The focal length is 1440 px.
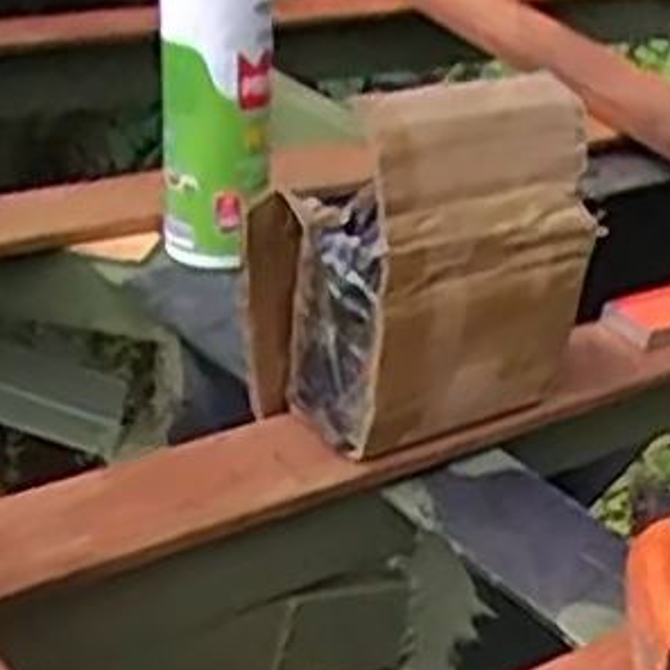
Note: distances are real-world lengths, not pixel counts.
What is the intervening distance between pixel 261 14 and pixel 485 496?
0.329m

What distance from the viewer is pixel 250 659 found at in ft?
2.356

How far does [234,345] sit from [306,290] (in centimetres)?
19.4

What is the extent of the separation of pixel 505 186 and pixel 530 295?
0.195 feet

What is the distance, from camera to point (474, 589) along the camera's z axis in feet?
2.395

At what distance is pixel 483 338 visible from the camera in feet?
2.284

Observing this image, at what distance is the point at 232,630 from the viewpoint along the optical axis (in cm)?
69.8

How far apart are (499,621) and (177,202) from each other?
338mm

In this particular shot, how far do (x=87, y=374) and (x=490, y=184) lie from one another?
427mm

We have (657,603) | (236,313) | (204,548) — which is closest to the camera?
(657,603)

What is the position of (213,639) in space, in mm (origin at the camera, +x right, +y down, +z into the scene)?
(-59, 147, 691)

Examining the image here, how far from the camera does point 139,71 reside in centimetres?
141.7

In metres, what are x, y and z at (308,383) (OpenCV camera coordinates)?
(-0.012, 0.024, 0.704)

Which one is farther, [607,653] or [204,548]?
[204,548]

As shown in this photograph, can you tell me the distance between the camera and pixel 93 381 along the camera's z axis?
1023 mm

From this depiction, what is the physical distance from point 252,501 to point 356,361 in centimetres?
8.1

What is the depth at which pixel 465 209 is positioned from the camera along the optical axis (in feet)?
2.181

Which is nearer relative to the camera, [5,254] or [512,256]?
[512,256]

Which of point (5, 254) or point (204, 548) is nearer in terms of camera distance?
point (204, 548)

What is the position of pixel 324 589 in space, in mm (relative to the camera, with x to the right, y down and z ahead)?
(-5, 130, 729)

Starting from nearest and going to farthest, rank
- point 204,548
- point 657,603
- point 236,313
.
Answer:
point 657,603 → point 204,548 → point 236,313

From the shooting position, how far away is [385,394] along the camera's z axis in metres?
0.680

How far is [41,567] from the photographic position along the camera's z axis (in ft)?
2.008
